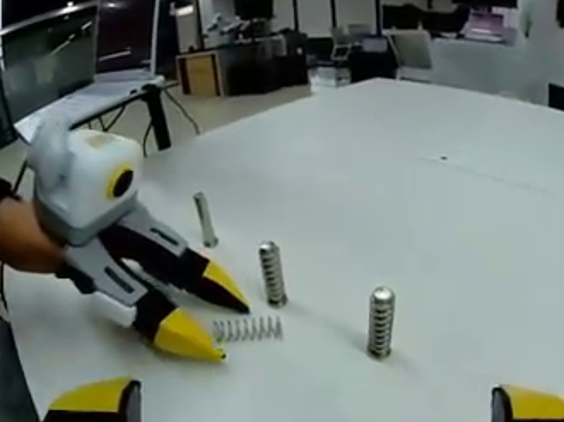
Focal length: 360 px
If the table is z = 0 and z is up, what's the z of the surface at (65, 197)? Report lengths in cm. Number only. 13.4
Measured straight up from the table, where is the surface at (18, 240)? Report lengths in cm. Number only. 10.6
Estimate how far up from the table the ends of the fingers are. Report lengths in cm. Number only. 8.8
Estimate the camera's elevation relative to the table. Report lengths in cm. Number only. 20.8
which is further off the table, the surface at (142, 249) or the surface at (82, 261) surface at (82, 261)
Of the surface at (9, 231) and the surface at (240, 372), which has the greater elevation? surface at (9, 231)
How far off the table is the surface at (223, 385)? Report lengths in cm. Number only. 0.0
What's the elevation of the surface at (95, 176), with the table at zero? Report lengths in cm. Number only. 14.2
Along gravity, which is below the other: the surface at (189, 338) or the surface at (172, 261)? surface at (189, 338)
